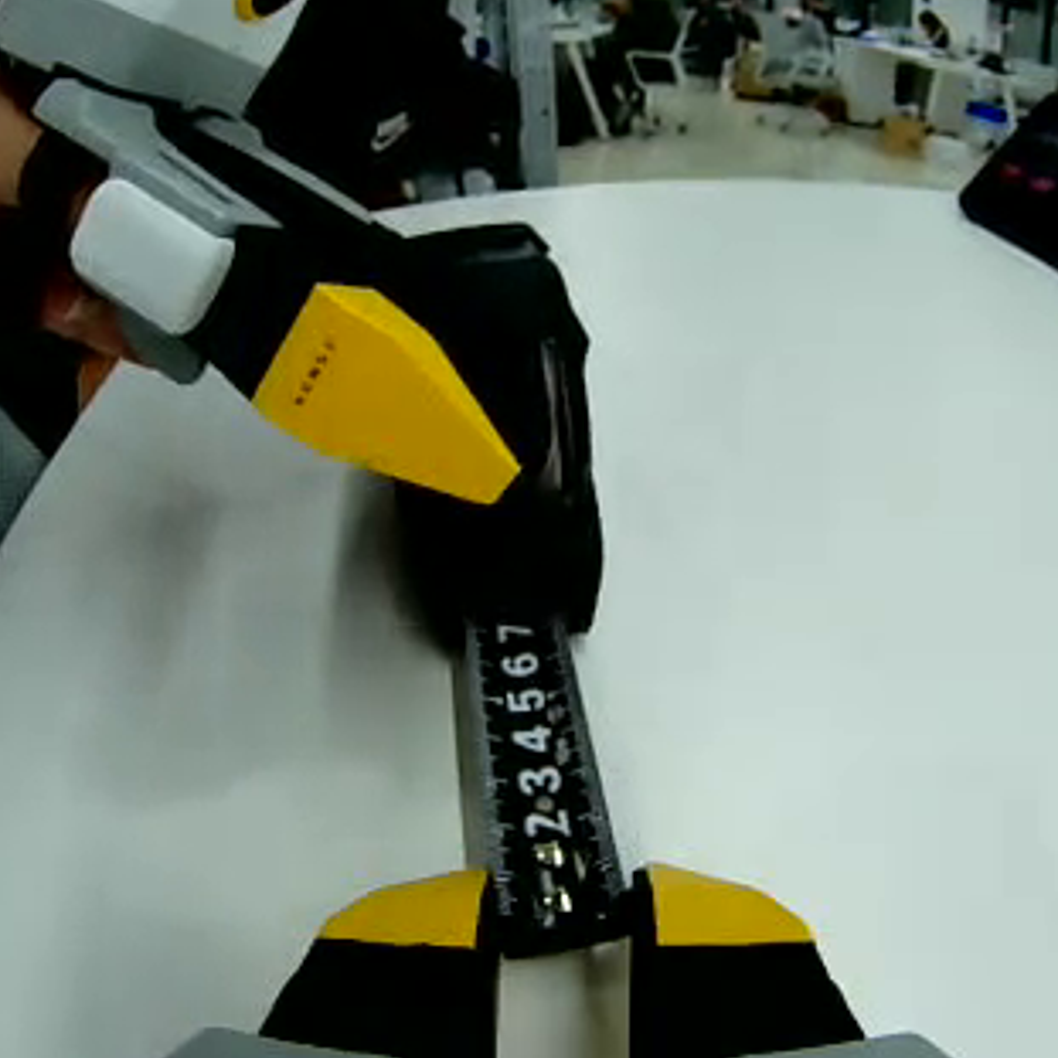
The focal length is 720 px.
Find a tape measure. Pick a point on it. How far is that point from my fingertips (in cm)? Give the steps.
Where the fingertips would meet: at (588, 842), depth ≈ 12.5 cm
Tape measure: at (525, 726), depth ≈ 14.2 cm
Ahead = object depth - fingertip depth = 14.2 - 12.5 = 1.7 cm
Right of the fingertips ≈ -1.2 cm
Down from the fingertips ≈ -1.9 cm
Total distance = √(ahead² + right² + down²) = √(1.7² + (-1.2)² + (-1.9)²) = 2.8 cm
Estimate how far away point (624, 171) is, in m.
2.946
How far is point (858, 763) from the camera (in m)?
0.147
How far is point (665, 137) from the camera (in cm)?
342.1
